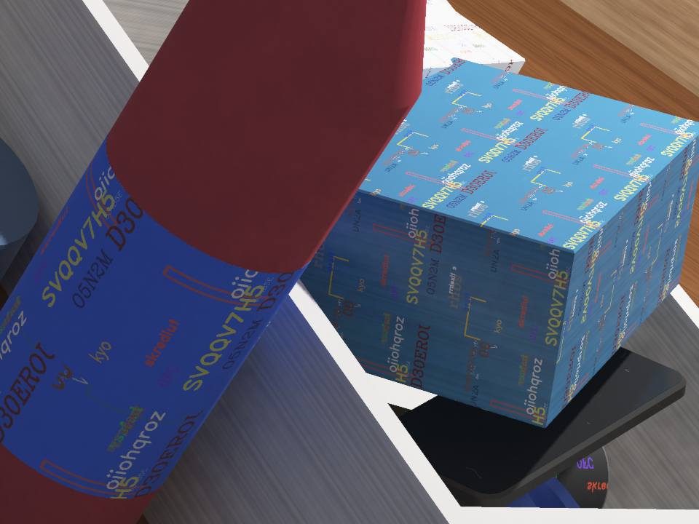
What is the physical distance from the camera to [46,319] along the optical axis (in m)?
1.056

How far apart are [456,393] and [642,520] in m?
0.089

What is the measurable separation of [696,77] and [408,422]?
2.365 feet

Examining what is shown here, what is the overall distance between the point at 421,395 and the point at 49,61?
25.2 centimetres

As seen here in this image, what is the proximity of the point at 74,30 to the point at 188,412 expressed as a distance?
21.7cm

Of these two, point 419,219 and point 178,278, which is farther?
point 419,219

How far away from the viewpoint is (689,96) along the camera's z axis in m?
1.842

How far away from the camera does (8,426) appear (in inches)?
42.20

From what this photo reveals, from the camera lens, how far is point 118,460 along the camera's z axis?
1.072 metres

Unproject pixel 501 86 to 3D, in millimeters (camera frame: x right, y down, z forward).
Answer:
(66, -76, 1244)

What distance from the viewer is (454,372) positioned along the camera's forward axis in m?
1.131

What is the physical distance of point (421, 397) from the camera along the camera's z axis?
1348mm

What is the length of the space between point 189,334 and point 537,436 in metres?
0.193

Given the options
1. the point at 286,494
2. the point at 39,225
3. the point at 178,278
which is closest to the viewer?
the point at 178,278

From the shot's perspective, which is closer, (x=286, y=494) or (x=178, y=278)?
(x=178, y=278)

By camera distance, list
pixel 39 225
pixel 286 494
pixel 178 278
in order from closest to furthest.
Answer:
pixel 178 278
pixel 286 494
pixel 39 225

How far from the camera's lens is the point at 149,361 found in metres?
1.047

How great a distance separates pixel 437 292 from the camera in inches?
44.19

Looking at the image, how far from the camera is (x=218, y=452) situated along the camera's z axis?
113.0cm

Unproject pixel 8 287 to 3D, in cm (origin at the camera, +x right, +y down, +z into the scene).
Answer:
(-14.6, 1.1, 123.5)

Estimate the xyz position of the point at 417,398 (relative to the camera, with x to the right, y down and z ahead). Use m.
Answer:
(0.032, 0.064, 1.345)

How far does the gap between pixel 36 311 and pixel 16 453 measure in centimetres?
5.6
